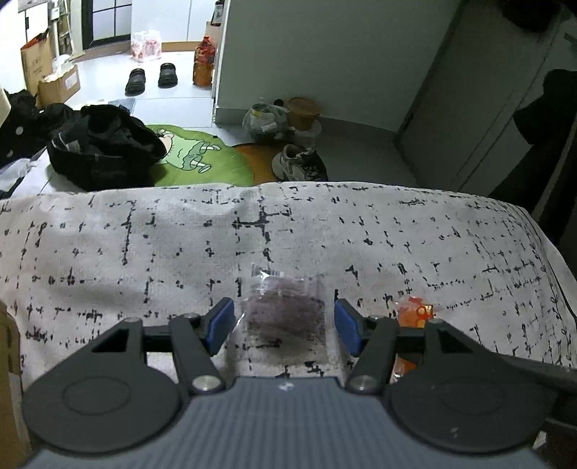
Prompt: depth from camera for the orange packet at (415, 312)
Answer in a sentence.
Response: The camera sees the orange packet at (415, 312) at a depth of 6.1 inches.

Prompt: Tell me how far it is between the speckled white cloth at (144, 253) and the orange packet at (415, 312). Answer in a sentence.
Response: The Euclidean distance from the speckled white cloth at (144, 253) to the orange packet at (415, 312) measures 7.1 inches.

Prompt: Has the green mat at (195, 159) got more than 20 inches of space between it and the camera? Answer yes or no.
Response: yes

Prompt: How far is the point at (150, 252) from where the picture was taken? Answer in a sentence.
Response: From the viewpoint of this photo, the point at (150, 252) is 6.2 inches away.

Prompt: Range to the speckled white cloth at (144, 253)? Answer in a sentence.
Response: The camera is separated from the speckled white cloth at (144, 253) by 6.2 inches.

